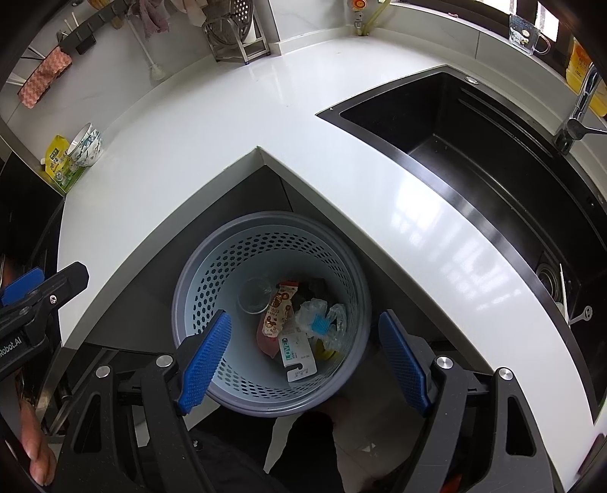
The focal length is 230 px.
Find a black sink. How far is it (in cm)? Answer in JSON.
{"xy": [474, 151], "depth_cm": 42.2}
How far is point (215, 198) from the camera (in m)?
0.297
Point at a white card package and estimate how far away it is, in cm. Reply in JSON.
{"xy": [297, 352], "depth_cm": 38.4}
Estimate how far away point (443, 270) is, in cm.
18.1
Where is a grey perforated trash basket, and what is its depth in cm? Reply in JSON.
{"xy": [212, 273], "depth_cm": 35.1}
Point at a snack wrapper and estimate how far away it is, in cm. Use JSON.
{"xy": [279, 309], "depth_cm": 42.8}
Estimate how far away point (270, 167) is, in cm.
30.2
